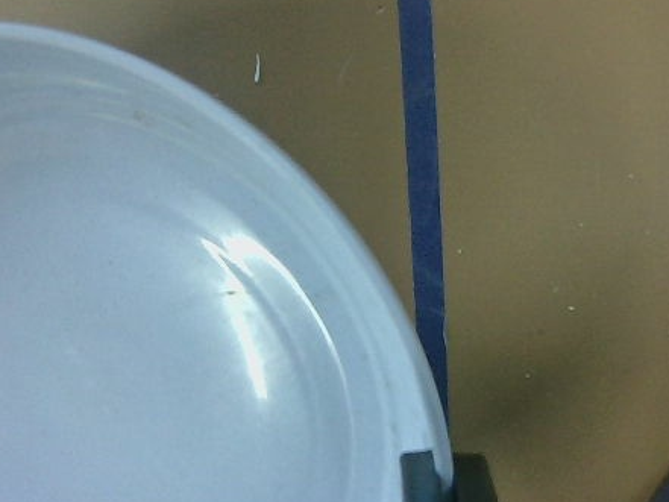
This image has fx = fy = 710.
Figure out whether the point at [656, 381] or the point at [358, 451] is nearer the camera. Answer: The point at [358, 451]
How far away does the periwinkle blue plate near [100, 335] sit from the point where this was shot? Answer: 0.187 m
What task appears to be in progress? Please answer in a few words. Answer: Possibly grasping or moving a dish.
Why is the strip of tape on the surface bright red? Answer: The strip on the surface is not red; it is dark blue.
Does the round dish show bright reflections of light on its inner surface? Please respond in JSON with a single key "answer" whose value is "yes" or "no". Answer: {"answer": "yes"}
